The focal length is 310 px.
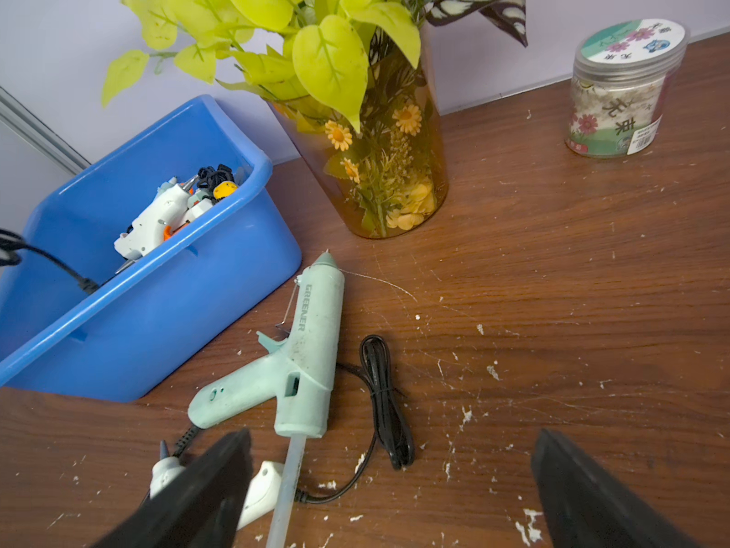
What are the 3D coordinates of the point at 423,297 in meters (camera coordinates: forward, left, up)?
(0.303, -0.060, -0.022)

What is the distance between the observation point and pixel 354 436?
0.25 m

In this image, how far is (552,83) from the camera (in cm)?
43.1

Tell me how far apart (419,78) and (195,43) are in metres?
0.17

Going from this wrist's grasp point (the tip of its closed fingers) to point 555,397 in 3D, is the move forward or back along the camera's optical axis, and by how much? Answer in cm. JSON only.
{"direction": "forward", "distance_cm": 11.8}

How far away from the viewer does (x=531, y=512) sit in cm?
18.2

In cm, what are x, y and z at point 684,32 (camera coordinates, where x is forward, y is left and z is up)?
(24.6, -27.3, 19.3)

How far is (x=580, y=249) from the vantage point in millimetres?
269

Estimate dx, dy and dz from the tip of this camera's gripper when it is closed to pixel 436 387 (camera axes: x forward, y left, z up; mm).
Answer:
(155, -50, -35)

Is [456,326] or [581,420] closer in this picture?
[581,420]

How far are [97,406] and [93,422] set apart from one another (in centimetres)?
1.9

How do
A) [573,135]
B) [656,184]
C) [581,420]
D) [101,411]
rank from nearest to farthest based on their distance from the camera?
[581,420] → [656,184] → [573,135] → [101,411]

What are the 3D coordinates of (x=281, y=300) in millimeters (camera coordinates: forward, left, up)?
(379, 99, -31)

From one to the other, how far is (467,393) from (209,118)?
570 millimetres

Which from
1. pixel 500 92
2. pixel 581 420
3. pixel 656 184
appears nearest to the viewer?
pixel 581 420

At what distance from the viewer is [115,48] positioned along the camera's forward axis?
497mm

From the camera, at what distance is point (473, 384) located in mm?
238

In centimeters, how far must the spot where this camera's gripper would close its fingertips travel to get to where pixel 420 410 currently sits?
16.2

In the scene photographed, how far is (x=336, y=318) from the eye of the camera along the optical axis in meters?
0.29

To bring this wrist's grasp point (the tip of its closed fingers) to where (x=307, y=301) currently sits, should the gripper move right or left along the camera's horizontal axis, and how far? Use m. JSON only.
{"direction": "left", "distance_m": 0.061}

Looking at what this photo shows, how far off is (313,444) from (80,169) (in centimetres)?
76.6

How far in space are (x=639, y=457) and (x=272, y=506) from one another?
0.25m

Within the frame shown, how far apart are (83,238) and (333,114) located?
1.638 feet

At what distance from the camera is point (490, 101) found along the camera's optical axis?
0.46 meters

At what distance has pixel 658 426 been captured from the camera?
181 millimetres

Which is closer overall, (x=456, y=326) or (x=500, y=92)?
(x=456, y=326)
